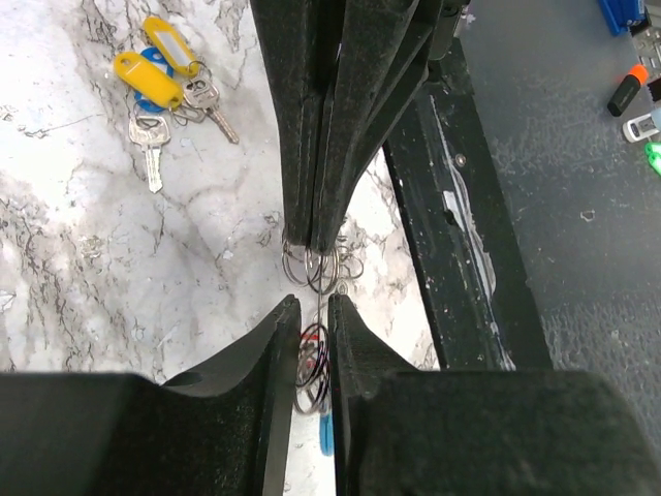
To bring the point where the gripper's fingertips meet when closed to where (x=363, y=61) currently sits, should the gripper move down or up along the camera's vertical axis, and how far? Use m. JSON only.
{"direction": "up", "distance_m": 0.065}

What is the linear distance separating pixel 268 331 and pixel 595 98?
59.9 centimetres

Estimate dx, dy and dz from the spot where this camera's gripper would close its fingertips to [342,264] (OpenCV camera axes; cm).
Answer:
(1.3, -1.0, 16.3)

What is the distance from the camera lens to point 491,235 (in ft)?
1.274

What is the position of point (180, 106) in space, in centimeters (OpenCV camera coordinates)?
(-10.7, -10.1, 27.8)

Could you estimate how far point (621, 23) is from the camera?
57.7 centimetres

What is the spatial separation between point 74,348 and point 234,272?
10.1 centimetres

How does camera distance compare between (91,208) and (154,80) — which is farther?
(154,80)

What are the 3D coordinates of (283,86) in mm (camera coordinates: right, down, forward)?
(-13, -44, 106)

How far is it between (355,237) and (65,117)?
21.0 centimetres

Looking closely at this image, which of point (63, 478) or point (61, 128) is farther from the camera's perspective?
point (61, 128)

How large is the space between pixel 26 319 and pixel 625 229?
1.969ft

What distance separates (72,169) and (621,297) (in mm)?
548

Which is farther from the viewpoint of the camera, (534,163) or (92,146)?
(534,163)

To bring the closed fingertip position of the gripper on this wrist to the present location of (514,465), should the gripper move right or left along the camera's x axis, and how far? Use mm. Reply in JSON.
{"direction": "right", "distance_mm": 20}

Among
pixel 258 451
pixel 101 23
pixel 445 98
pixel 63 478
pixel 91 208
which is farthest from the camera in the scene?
pixel 445 98

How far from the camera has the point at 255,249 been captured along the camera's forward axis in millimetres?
283

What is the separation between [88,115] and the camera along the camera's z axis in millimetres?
252

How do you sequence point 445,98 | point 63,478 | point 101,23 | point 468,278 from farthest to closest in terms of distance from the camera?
1. point 445,98
2. point 468,278
3. point 101,23
4. point 63,478

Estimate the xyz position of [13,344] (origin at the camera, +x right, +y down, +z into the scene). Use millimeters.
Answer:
(-171, 49, 213)

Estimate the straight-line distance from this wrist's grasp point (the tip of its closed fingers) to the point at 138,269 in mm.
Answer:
150

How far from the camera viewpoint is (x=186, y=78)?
28.3 cm

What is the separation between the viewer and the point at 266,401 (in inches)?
3.19

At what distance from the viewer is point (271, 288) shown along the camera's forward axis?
0.927ft

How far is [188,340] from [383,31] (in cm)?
21.7

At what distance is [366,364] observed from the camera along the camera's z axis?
0.271 feet

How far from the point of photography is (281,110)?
11.0 cm
